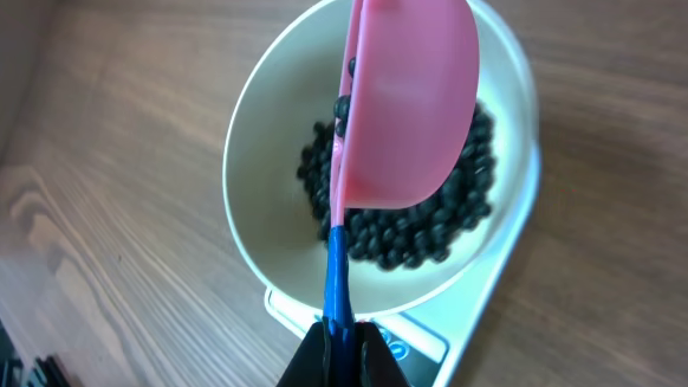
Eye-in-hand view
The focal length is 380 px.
(1) Depth of the spot at pixel x=66, y=266 from the viewer? (Unit: centimeters) Tell me briefly.
Solution: Somewhere near 52.1 cm.
(2) Depth of the spot at pixel x=592, y=282 from the viewer? (Unit: centimeters) Tell me briefly.
Solution: Somewhere near 21.1 cm.
(3) Depth of the spot at pixel x=316, y=204 from the viewer? (Unit: centimeters) Tell me briefly.
Solution: Somewhere near 25.9 cm.
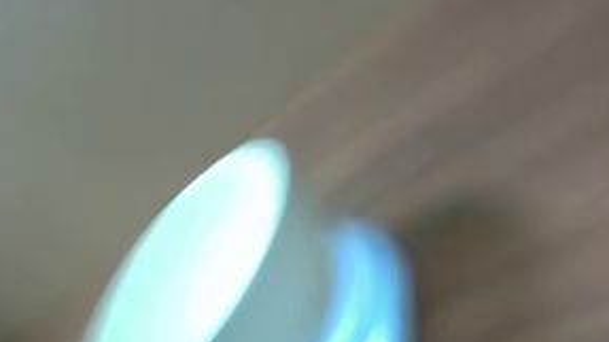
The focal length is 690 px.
(4) Depth of the spot at pixel x=249, y=319 from the viewer? (Unit: centimeters) Tell me briefly.
Solution: Somewhere near 30.2 cm.
(5) Depth of the spot at pixel x=32, y=11 from the viewer? (Unit: centimeters) Tell me briefly.
Solution: Somewhere near 64.0 cm.
(6) Depth of the spot at pixel x=467, y=241 from the viewer? (Unit: centimeters) Tell me briefly.
Solution: Somewhere near 37.4 cm.
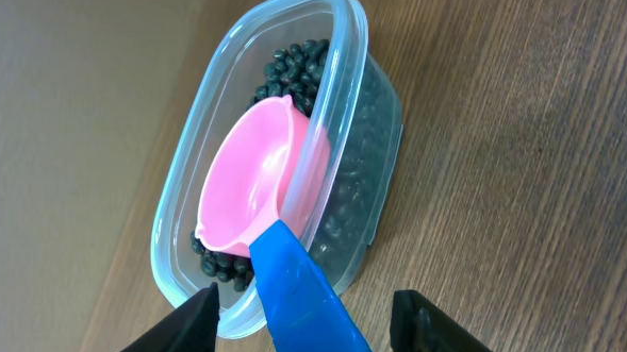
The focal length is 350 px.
(7) Depth of the spot at pixel x=342, y=17 from the viewer? (Unit: centimeters) Tell me briefly.
Solution: Somewhere near 13.3 cm.
(8) Depth of the spot at pixel x=233, y=72 from the viewer? (Unit: centimeters) Tell me briefly.
Solution: Somewhere near 20.9 cm.
(9) Depth of the spot at pixel x=455, y=117 from the viewer? (Unit: centimeters) Tell me briefly.
Solution: Somewhere near 17.1 cm.
